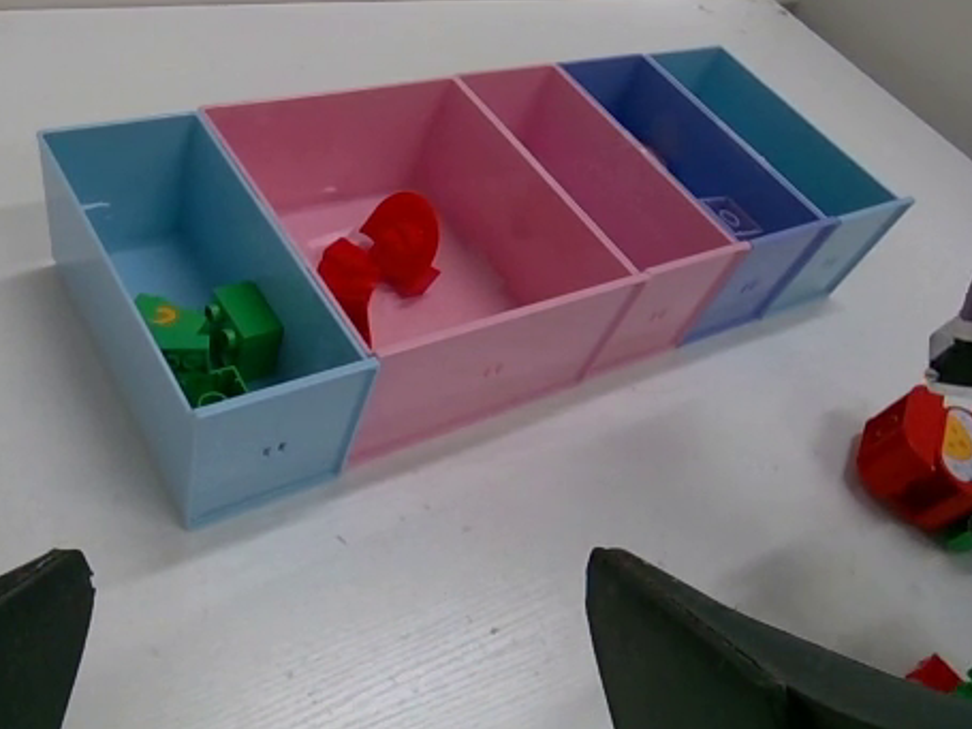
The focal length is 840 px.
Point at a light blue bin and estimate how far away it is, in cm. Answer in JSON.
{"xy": [152, 208], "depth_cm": 40.6}
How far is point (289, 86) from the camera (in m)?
0.539
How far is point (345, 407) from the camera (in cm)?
32.6
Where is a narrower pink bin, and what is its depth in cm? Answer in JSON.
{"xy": [669, 238], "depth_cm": 44.6}
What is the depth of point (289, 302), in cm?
35.4
